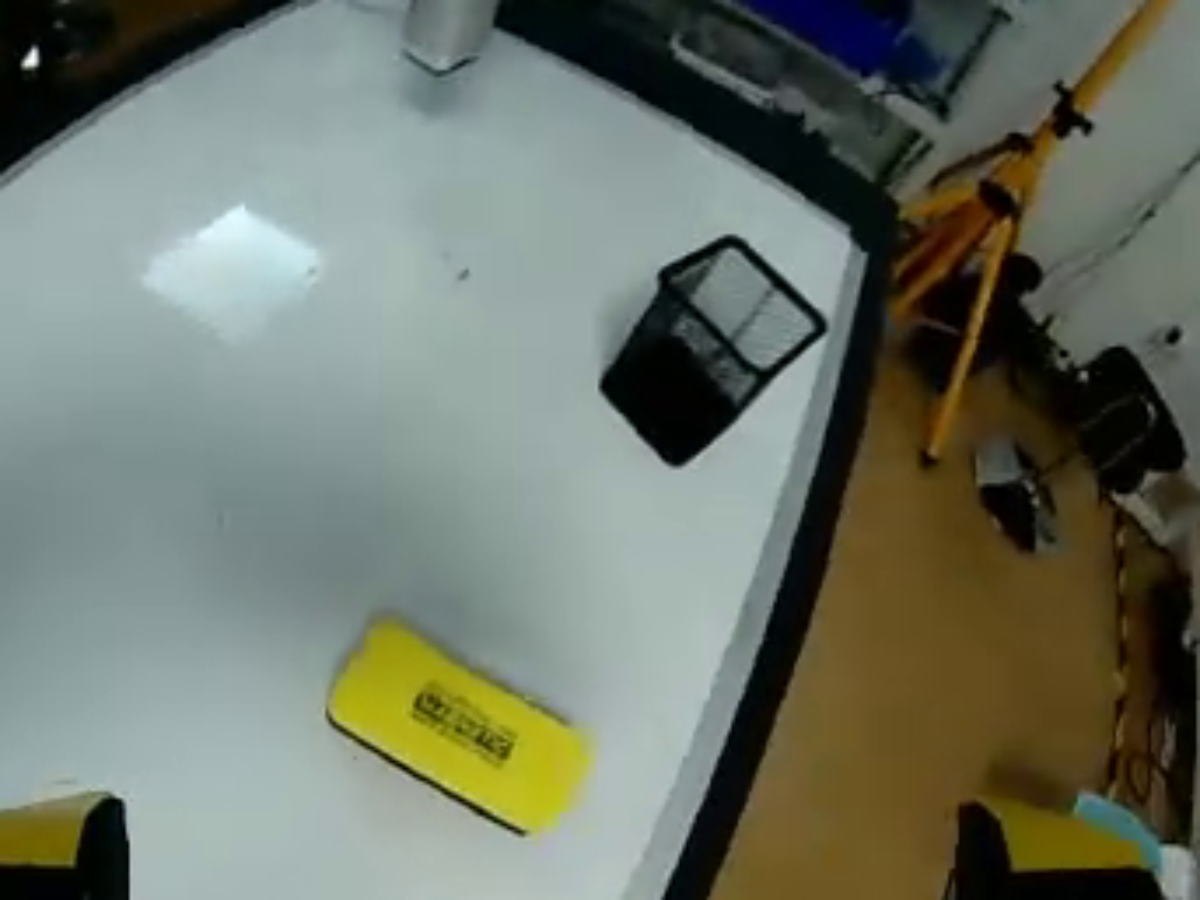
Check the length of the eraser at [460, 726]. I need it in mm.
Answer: 114 millimetres
